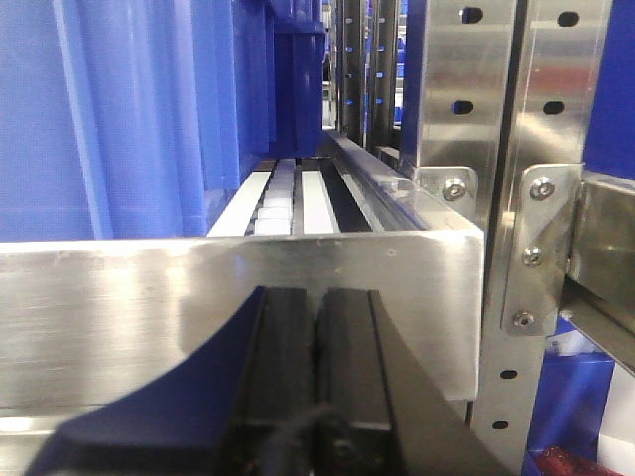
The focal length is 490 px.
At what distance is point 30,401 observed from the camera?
0.183 metres

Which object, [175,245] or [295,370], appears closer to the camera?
[295,370]

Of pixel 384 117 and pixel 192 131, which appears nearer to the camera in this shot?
pixel 192 131

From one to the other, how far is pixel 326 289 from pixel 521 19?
19.0cm

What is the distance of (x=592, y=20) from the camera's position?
0.880ft

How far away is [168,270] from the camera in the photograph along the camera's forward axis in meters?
0.174

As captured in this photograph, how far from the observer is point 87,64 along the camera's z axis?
164mm

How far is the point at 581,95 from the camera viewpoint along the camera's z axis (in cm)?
28.4

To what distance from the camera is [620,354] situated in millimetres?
294

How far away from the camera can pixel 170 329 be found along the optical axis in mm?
181

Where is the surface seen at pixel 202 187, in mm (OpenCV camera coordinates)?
(-43, -12, 203)

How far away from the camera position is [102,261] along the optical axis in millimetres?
172

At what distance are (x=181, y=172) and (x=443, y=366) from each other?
0.130 meters

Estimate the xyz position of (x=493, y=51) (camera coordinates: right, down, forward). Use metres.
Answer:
(0.103, -0.091, 0.271)

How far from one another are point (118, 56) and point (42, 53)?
27 millimetres

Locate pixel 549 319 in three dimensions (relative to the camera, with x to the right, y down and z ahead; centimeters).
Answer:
(16.8, 7.2, 34.1)

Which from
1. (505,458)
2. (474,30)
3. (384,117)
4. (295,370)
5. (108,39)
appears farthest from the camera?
(384,117)

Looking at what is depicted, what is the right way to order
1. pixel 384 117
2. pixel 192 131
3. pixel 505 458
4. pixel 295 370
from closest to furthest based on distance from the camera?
pixel 295 370 → pixel 192 131 → pixel 505 458 → pixel 384 117

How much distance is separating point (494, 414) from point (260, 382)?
342 millimetres

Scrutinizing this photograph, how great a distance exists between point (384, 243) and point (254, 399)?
0.117 m

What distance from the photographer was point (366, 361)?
87 mm

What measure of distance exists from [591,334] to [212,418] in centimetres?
32.6

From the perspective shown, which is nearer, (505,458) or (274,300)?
(274,300)
